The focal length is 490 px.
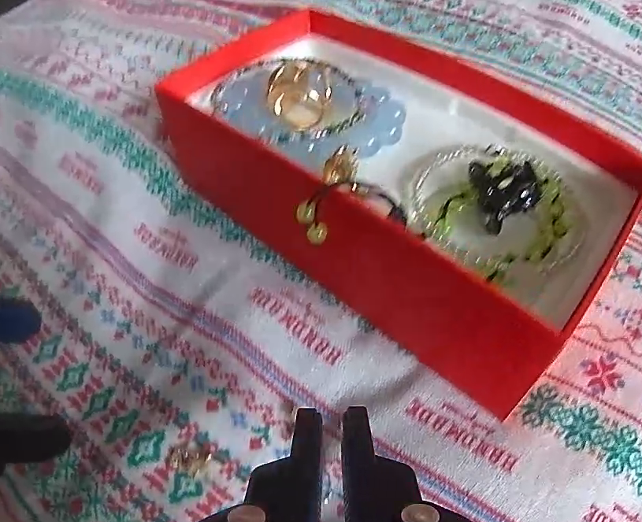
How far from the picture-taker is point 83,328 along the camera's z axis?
0.592 ft

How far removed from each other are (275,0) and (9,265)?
243 mm

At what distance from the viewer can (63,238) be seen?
205 millimetres

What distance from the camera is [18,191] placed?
22.6 cm

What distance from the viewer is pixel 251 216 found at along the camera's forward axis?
0.636 feet

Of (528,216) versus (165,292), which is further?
(165,292)

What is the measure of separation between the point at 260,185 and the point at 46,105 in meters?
0.177

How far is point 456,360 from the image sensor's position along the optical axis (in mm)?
146

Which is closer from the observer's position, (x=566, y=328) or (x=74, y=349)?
(x=566, y=328)

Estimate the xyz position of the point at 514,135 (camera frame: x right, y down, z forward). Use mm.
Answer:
(76, -51, 177)

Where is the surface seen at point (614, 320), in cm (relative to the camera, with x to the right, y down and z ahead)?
(11.8, 2.2, 16.9)

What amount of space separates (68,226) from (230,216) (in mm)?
80

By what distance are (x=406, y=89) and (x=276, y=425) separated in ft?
0.481

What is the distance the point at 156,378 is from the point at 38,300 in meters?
0.072

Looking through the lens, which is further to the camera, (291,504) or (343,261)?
(343,261)

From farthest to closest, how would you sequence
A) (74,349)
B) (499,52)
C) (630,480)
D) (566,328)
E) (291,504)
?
(499,52), (74,349), (630,480), (566,328), (291,504)

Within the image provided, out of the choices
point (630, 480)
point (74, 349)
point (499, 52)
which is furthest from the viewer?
point (499, 52)

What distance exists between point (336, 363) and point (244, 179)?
0.075 metres

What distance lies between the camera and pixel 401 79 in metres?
0.201

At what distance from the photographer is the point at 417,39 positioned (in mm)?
275

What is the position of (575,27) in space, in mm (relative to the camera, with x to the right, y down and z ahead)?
(180, -172, 286)

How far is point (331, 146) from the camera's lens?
0.175m

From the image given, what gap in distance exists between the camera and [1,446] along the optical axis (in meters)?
0.106
